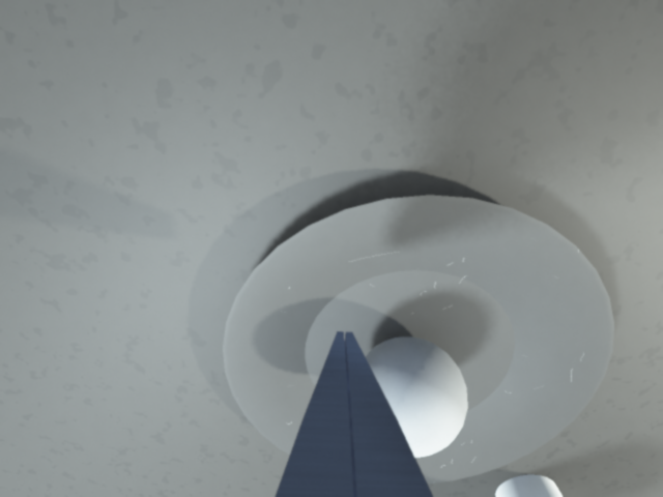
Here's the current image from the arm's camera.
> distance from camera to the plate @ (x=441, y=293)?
23.0 cm.
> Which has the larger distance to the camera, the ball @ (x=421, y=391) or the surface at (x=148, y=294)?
The surface at (x=148, y=294).
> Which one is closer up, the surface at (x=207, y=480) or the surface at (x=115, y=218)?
The surface at (x=115, y=218).
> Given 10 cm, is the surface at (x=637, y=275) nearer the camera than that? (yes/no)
No.
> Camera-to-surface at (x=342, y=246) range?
20.7 cm.
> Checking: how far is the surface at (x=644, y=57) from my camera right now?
17.1 cm.
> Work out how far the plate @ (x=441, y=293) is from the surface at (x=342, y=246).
7.2 cm.
